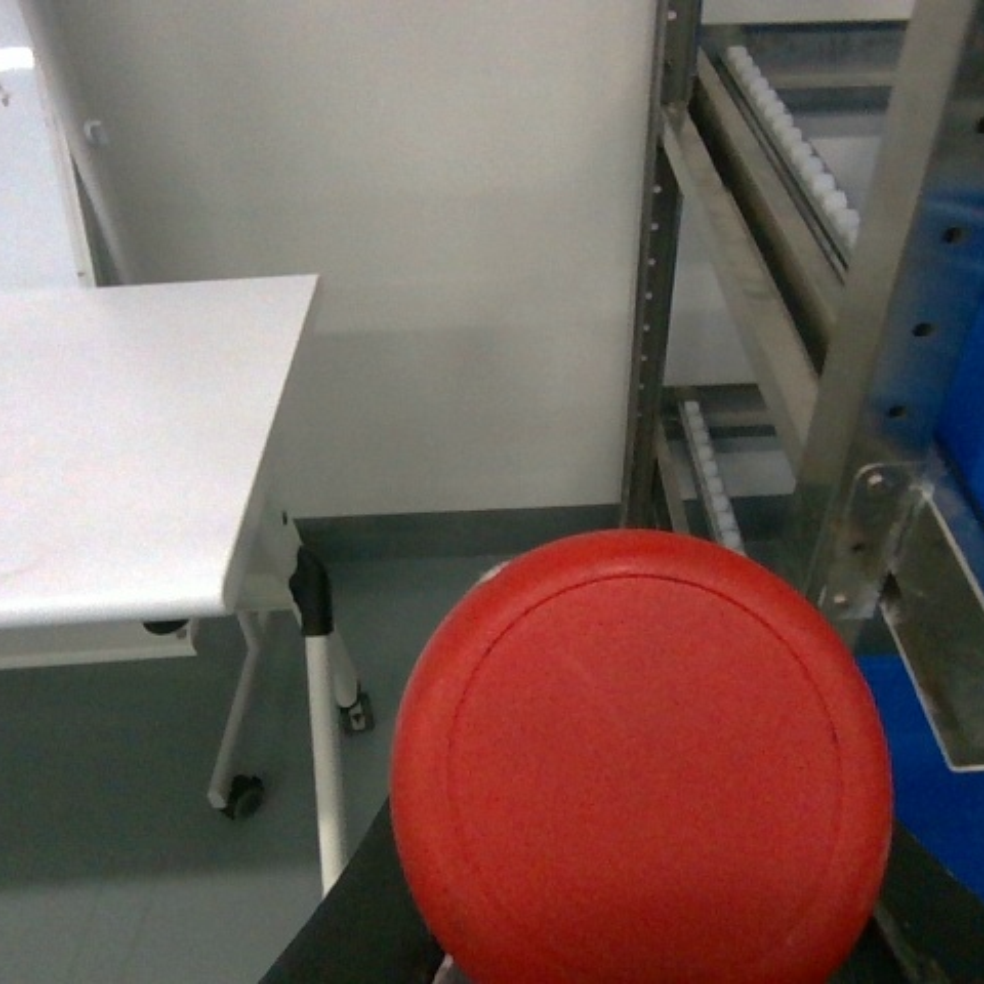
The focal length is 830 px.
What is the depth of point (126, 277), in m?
0.92
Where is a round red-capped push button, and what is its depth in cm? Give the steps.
Pixel: (642, 777)
Edge pixels: (394, 757), (886, 757)
Apparent size = 886 − 394 = 492 px
Actual size ≈ 3.9 cm
Depth = focal length × actual size / apparent size = 830 × 3.9 / 492 = 6.6 cm
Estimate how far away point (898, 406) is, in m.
0.46
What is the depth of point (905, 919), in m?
0.06
